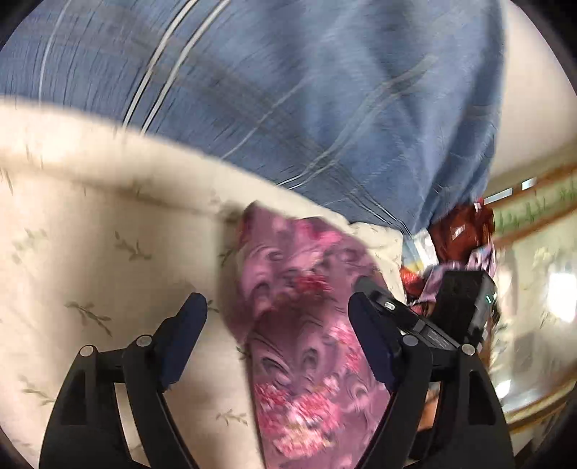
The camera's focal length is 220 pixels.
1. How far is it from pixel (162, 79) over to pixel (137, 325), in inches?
5.9 in.
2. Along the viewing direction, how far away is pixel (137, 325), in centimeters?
11.5 cm.
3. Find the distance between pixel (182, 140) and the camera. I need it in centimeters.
13.2 cm.
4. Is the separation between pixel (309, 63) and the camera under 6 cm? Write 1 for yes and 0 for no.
0
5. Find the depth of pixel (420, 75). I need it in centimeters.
12.7 cm.
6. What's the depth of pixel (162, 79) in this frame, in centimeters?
8.9 cm.
